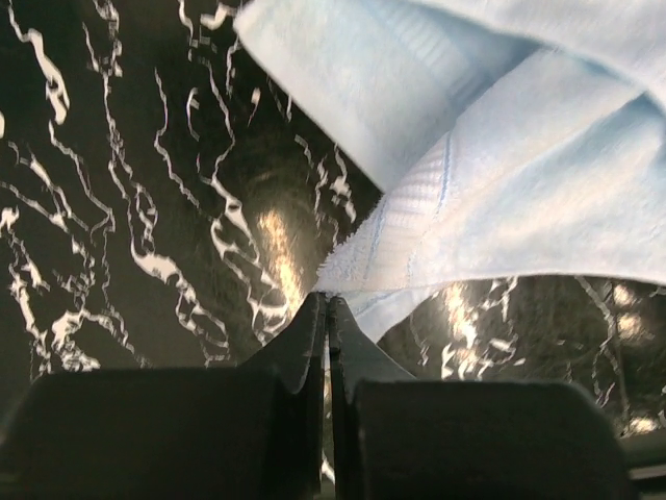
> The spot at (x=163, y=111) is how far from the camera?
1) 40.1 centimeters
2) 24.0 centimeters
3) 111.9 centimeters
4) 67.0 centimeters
2
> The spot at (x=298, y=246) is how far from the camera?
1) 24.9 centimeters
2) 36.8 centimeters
1
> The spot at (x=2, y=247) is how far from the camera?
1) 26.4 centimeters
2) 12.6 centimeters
1
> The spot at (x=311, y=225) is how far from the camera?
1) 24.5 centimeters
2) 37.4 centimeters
1
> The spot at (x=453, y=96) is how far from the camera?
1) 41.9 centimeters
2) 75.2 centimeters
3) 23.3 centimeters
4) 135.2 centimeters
3
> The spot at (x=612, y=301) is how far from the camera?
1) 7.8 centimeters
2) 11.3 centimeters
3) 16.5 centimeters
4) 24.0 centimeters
4
